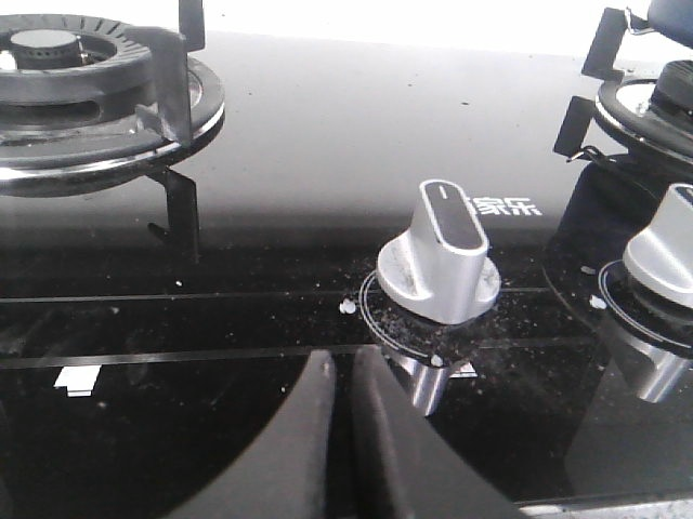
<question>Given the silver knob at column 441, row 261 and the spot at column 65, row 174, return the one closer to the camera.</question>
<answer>Going with the silver knob at column 441, row 261.</answer>
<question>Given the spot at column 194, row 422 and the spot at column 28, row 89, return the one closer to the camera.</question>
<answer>Going with the spot at column 194, row 422.</answer>
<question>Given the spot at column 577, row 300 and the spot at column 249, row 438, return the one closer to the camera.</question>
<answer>Going with the spot at column 249, row 438.</answer>
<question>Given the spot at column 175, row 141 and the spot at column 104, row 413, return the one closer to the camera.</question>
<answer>Going with the spot at column 104, row 413.</answer>
